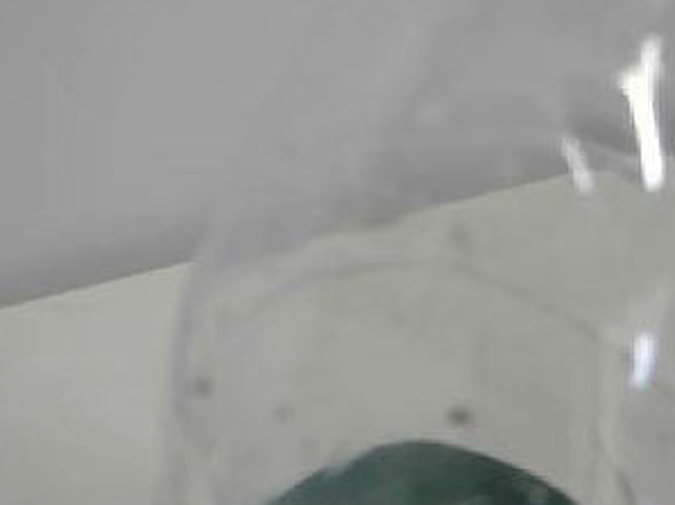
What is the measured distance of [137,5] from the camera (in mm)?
279

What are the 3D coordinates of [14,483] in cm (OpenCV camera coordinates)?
(-6.4, 4.6, 23.0)

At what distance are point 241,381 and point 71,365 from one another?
1.53 inches

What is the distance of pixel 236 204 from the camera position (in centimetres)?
33.0

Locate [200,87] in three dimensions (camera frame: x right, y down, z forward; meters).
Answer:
(-0.036, -0.044, 0.302)

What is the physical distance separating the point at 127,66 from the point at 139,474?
4.19 inches

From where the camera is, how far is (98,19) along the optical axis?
0.903 ft

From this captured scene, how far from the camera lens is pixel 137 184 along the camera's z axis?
0.308 meters

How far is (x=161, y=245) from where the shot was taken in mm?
323

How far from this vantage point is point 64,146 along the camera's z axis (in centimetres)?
28.9

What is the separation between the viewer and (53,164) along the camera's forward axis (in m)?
0.290

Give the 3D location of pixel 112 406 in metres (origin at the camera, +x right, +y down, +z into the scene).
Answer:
(-0.050, 0.034, 0.253)

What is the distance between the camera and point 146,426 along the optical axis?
248mm

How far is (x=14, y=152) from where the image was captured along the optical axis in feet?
0.925

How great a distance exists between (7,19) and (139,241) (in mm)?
76
